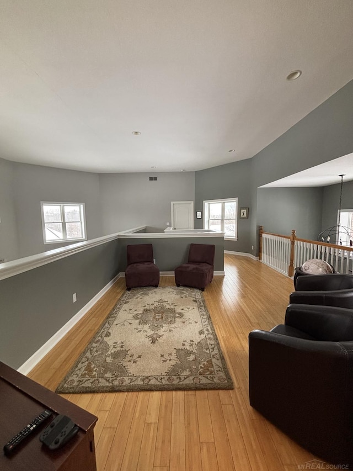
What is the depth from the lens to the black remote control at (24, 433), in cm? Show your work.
Edge pixels: (4, 453), (49, 411)
Actual size parallel to the image plane ≈ 23.8 cm
Apparent size = √((49 - 4)² + (453 - 411)²) = 62 px
Focal length ≈ 190 px
Depth = focal length · actual size / apparent size = 190 · 23.8 / 62 = 72.9 cm
